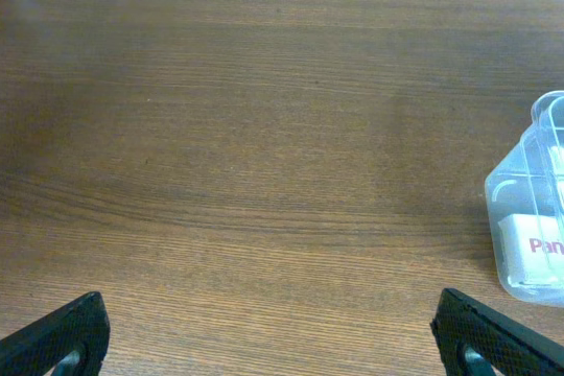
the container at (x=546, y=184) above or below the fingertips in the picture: Above.
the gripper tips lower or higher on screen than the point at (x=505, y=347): Higher.
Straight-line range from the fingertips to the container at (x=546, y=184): 212 millimeters.
